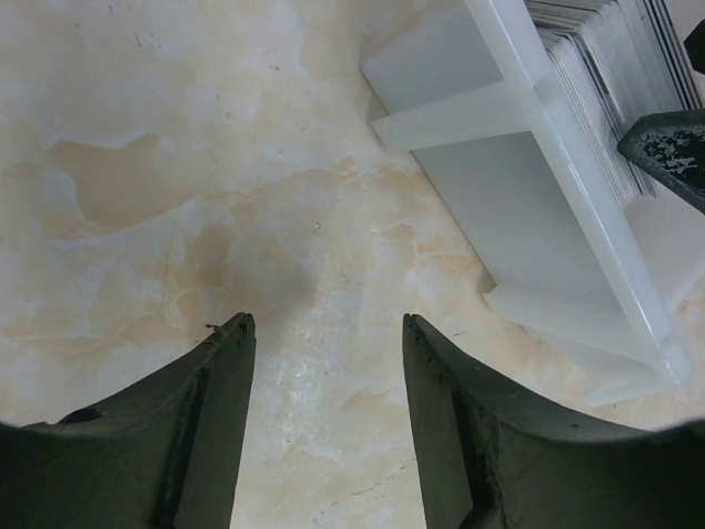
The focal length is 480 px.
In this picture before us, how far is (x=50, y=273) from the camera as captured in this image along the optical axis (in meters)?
0.14

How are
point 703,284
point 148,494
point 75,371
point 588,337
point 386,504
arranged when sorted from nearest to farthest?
point 148,494 < point 75,371 < point 588,337 < point 386,504 < point 703,284

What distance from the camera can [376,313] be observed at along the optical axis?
19.4 cm

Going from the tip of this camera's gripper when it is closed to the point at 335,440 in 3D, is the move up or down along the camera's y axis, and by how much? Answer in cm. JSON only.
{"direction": "down", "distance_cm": 5.2}

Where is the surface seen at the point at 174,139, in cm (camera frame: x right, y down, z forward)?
(-5.8, -4.1, 15.2)

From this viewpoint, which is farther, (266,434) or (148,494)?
(266,434)

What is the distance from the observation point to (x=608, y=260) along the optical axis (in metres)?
0.14

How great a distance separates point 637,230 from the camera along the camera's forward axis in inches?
9.69

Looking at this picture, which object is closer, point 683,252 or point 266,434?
point 266,434

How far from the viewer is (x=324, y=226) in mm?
179

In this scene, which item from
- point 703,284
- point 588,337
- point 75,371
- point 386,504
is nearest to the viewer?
point 75,371

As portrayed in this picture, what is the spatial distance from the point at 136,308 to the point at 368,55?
122 millimetres

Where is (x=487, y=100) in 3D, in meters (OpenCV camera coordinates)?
(0.034, -0.042, 0.123)

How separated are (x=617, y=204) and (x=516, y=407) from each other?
0.08 meters

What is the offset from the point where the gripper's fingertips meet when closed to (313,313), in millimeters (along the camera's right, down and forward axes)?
(-7, -1, 32)

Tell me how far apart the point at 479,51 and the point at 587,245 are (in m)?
0.07

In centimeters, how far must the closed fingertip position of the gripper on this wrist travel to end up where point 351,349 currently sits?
4.5

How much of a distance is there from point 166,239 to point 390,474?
0.14 meters

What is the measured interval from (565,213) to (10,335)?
0.17 m

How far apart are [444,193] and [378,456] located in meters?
0.11

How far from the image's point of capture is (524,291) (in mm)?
199

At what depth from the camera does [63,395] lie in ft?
0.48

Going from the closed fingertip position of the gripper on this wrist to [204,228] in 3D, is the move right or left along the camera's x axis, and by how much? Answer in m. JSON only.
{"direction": "left", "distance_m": 0.043}

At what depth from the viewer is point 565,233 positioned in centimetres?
14.9

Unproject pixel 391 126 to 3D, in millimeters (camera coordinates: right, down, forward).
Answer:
(14, -50, 172)

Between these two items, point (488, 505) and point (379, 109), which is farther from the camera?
point (379, 109)

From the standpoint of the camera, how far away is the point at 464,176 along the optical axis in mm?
173
